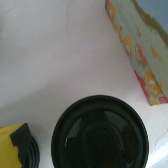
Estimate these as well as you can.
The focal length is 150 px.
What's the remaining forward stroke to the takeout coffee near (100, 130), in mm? Roughly 30 mm
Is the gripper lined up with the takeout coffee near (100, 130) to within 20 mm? No
